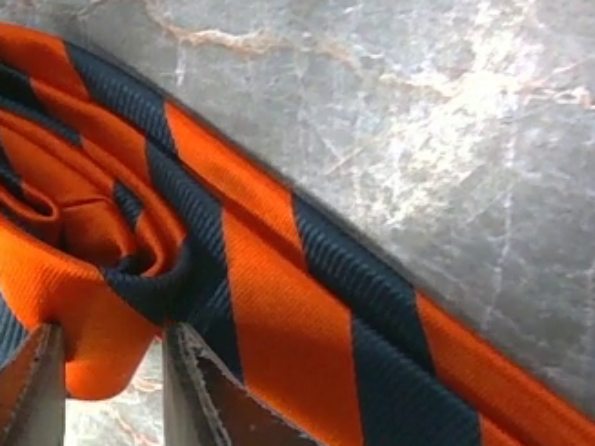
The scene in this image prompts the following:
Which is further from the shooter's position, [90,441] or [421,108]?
[90,441]

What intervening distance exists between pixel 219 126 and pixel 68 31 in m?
0.044

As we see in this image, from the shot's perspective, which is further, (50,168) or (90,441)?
(90,441)

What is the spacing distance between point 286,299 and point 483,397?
0.034 meters

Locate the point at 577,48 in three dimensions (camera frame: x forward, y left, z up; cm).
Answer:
(12.1, -3.8, 2.4)

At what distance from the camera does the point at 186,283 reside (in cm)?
14.4

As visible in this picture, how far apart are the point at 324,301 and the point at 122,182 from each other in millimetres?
45

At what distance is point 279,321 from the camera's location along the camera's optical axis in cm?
13.9

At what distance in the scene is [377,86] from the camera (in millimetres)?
136

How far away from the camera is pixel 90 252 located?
0.144m

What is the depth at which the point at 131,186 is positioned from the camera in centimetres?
14.8

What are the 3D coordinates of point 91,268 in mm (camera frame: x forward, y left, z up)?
(131, 35, -8)

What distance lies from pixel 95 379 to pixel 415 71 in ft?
0.262

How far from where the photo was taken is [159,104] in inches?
5.98

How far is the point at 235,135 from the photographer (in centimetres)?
15.1

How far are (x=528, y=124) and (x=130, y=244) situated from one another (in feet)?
0.225

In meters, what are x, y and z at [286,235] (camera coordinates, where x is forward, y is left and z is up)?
(0.143, 0.002, -0.002)

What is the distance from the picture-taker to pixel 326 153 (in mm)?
142

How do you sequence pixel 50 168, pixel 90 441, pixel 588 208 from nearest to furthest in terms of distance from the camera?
pixel 588 208
pixel 50 168
pixel 90 441

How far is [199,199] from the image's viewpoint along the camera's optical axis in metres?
0.146

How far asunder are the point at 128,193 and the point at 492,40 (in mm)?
67

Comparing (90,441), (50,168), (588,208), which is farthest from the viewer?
(90,441)

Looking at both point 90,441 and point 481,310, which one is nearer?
point 481,310
